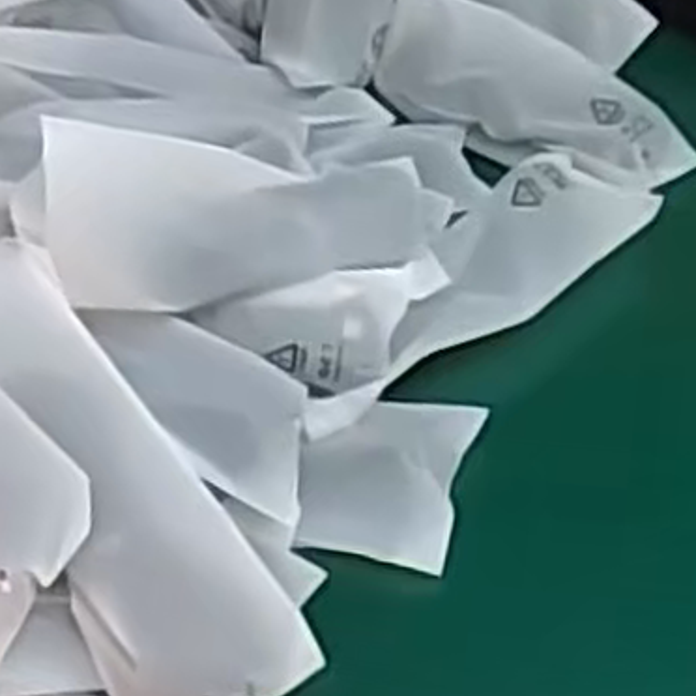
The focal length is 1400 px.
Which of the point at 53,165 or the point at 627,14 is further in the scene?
the point at 627,14

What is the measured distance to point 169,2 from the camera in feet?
1.711

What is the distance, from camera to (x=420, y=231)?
0.490m

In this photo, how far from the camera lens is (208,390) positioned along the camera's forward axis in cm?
43.1

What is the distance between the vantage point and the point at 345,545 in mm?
445

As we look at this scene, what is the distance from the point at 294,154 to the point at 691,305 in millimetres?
145

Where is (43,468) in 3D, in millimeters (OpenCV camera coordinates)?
(-84, 34, 384)

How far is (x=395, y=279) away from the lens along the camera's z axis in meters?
0.461

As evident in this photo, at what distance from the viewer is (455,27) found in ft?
1.754

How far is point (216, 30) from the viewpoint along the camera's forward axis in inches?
21.18

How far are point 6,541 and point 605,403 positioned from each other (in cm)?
20.0

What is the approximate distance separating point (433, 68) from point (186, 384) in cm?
18.3

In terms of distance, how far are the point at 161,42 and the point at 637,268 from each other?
19.1 cm

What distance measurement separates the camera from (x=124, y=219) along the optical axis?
1.372ft

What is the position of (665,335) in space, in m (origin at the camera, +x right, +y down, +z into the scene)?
(0.108, -0.004, 0.474)

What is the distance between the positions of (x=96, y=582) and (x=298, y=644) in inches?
2.37

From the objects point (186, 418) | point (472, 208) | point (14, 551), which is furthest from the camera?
point (472, 208)

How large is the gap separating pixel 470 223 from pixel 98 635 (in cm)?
19.5

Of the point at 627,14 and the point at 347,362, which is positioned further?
the point at 627,14

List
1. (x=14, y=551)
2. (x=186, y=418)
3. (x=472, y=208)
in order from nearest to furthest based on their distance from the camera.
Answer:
(x=14, y=551), (x=186, y=418), (x=472, y=208)

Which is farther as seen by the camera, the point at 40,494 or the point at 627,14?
the point at 627,14

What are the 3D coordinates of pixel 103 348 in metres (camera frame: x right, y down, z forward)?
(-0.072, 0.001, 0.412)

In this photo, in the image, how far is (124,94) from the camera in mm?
486
